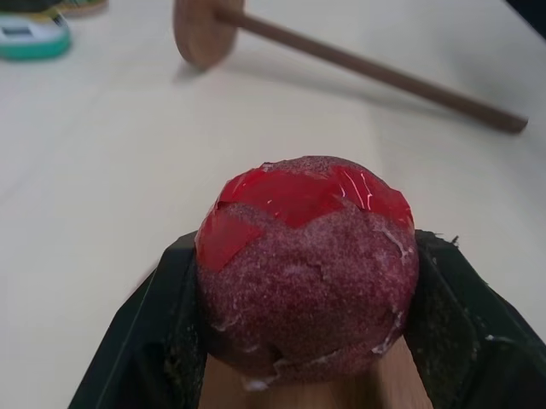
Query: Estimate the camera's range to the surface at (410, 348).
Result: Depth: 78 millimetres.
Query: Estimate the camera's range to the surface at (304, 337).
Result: Depth: 66 millimetres.
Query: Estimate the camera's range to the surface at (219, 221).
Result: Depth: 74 millimetres.
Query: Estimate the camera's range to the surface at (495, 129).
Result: Depth: 228 millimetres.
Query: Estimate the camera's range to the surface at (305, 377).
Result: Depth: 73 millimetres.
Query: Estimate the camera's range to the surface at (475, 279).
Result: Depth: 65 millimetres.
